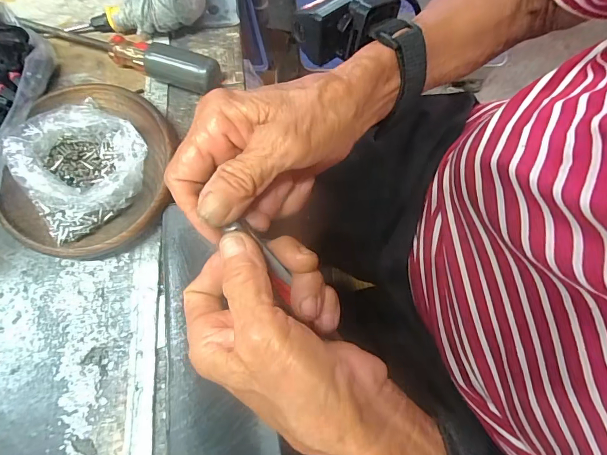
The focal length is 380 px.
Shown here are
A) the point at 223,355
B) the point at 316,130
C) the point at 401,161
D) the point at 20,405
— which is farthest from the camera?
the point at 401,161

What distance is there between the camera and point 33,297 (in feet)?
0.75

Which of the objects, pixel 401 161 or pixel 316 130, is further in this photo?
pixel 401 161

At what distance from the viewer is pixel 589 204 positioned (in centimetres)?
19.4

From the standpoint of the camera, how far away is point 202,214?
0.567 ft

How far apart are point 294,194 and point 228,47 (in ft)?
0.50

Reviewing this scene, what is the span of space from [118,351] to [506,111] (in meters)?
0.30

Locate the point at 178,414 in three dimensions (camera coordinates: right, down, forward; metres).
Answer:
(-0.070, 0.103, 0.207)

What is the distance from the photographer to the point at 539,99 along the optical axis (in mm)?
260

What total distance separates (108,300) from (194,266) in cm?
5.9

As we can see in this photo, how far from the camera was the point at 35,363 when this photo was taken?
0.717ft

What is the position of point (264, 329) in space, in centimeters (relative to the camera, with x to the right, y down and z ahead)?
(-1.5, 3.8, 14.2)

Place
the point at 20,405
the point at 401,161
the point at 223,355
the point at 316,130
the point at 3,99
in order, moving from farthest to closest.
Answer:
the point at 401,161 > the point at 3,99 > the point at 20,405 > the point at 316,130 > the point at 223,355

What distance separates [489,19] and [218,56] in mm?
190

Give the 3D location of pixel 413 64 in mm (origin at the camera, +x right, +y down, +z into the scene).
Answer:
(64, -96, 227)

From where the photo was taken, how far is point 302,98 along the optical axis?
7.15 inches

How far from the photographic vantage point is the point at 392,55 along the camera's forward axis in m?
0.22

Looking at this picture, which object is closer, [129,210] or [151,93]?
[129,210]

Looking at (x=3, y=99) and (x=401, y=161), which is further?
(x=401, y=161)

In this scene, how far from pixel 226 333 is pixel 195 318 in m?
0.02

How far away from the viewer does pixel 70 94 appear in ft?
0.81

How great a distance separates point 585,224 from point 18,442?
32.8 cm

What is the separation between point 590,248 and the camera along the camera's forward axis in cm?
19.7
